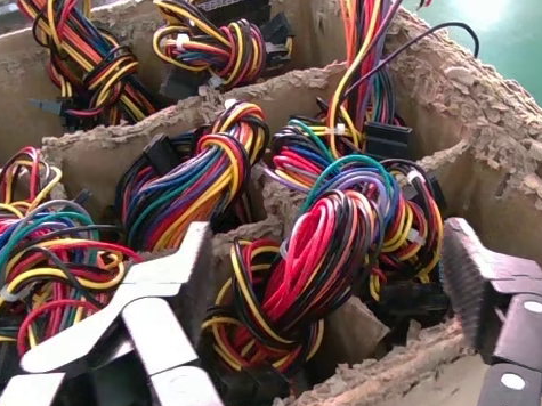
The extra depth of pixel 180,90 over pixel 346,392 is 129 millimetres.
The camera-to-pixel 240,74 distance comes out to 259 millimetres.
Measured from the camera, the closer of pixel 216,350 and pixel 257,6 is pixel 216,350.
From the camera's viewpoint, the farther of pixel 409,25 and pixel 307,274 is pixel 409,25.
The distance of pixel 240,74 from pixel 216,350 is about 140 millimetres.
